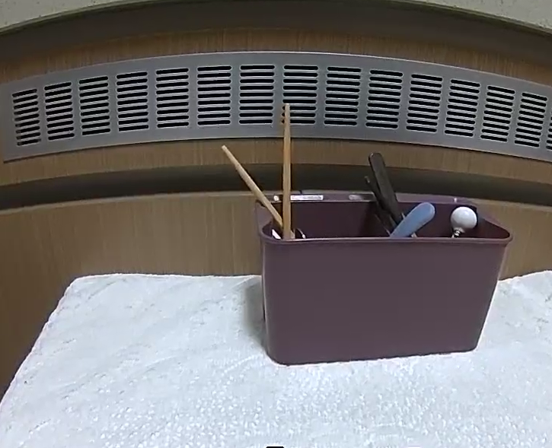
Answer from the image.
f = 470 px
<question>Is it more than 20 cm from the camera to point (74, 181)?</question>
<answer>yes</answer>
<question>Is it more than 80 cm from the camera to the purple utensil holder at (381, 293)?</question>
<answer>no</answer>
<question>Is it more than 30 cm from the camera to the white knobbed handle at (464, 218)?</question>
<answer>yes</answer>
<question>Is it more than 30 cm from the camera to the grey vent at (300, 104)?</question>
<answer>yes</answer>
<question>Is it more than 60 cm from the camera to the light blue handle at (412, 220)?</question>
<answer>no</answer>
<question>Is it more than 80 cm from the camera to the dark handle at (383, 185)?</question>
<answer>no</answer>
